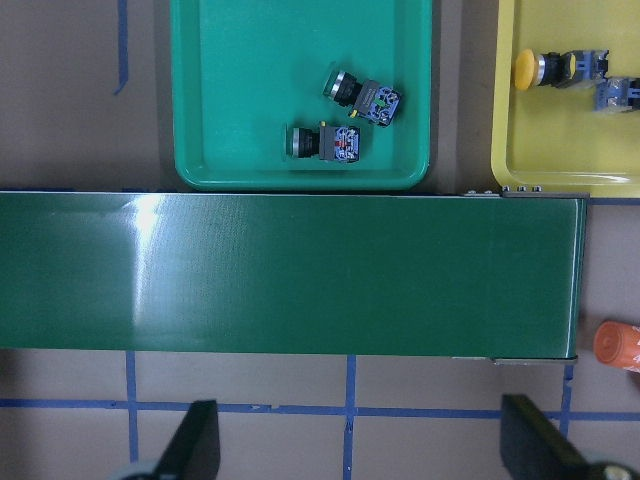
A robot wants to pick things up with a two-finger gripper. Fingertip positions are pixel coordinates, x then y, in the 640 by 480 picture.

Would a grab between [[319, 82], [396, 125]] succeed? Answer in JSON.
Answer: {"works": true}

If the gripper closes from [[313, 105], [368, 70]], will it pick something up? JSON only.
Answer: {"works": true}

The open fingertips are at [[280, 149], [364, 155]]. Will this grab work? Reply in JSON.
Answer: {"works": true}

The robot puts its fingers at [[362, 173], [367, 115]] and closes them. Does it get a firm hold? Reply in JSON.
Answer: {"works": false, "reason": "blocked"}

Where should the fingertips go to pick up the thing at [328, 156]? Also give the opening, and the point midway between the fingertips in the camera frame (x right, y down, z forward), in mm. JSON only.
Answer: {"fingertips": [[321, 171], [323, 113]], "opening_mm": 58, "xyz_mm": [0, -100, 477]}

